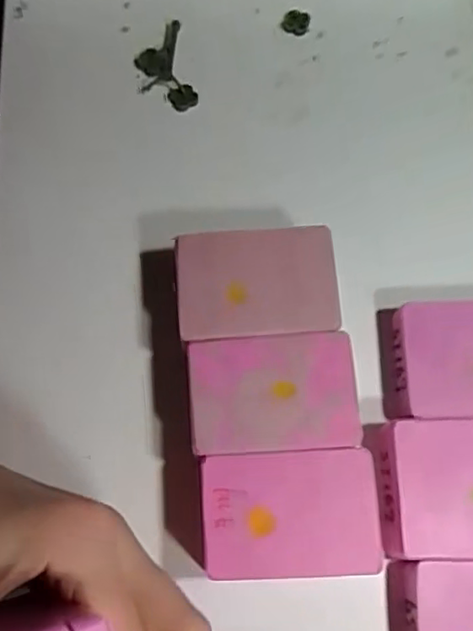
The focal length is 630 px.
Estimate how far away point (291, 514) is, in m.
0.246
